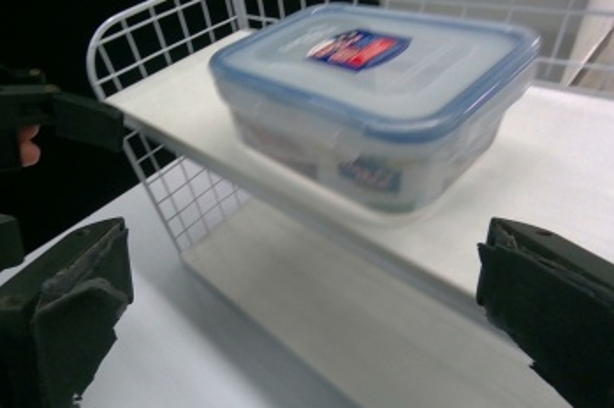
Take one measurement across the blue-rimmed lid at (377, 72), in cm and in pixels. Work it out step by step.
True size ~ 12.4 cm
Edges: (218, 52), (500, 89)
Size in pixels = sqrt((500 - 218)**2 + (89 - 52)**2) = 284 px
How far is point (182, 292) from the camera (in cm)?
40.4
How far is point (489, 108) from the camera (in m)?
0.140
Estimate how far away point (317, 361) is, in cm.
31.2
